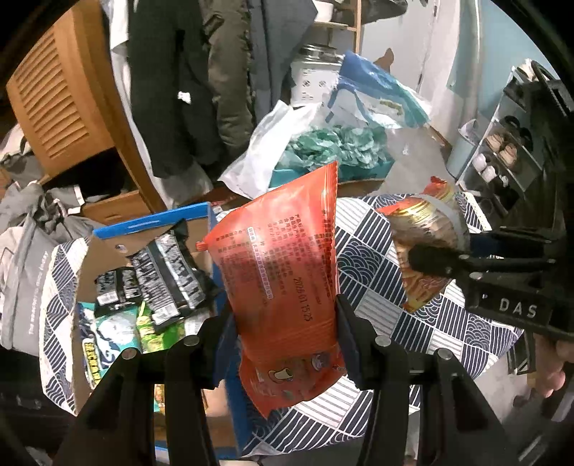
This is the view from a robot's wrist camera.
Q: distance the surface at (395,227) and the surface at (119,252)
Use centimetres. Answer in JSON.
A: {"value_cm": 42}
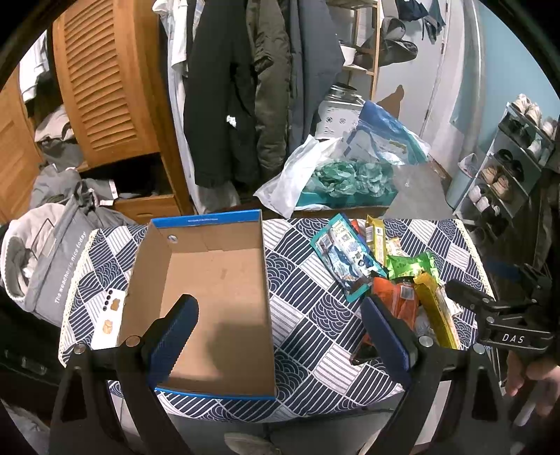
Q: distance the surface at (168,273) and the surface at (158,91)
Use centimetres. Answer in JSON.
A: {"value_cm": 58}
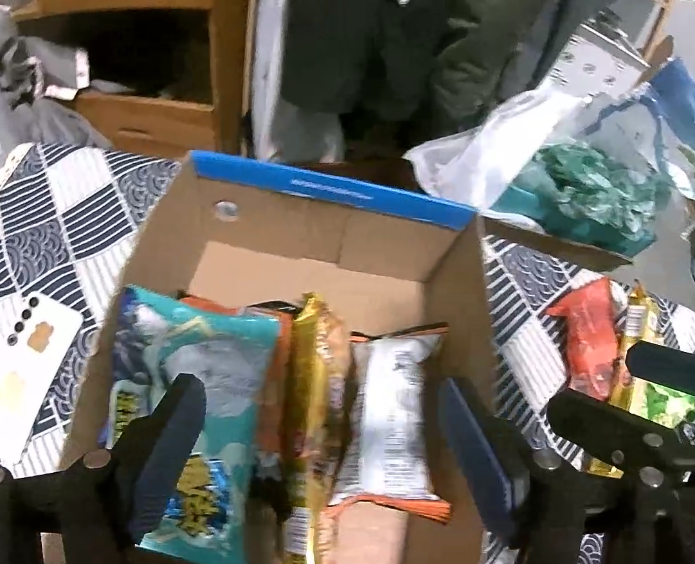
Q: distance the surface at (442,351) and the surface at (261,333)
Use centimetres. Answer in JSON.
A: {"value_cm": 14}
